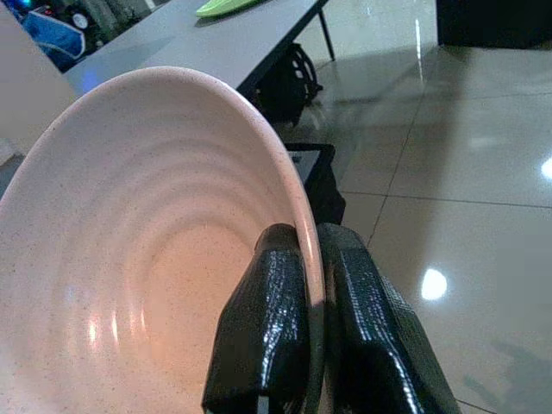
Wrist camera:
Operator: Could you check which is nearer to the camera, point column 69, row 153 or point column 18, row 122?
Robot: point column 69, row 153
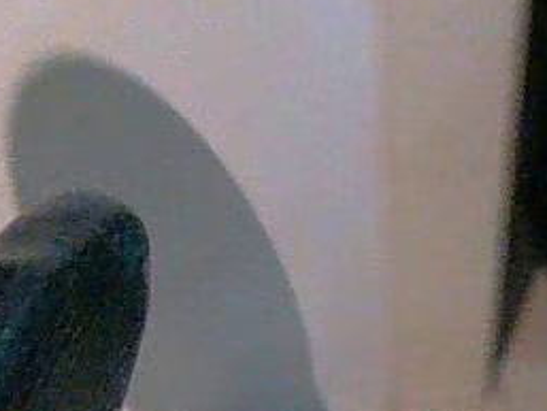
Operator: Could you check which is nearer to the camera, point column 418, row 365 or point column 5, row 350?
Robot: point column 5, row 350
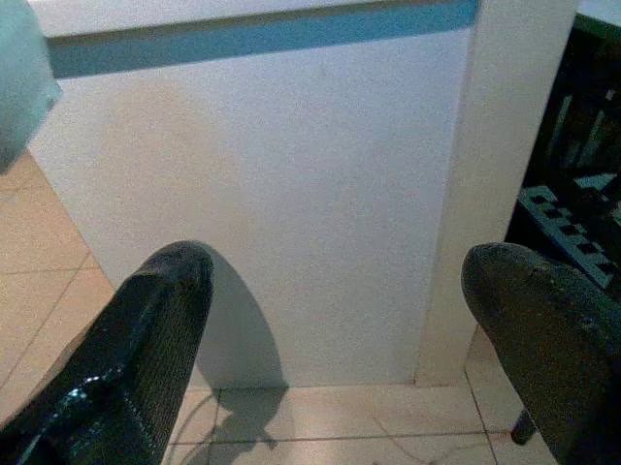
Operator: Could you check which is nearer to the camera, point column 369, row 157 or point column 545, row 346?
Robot: point column 545, row 346
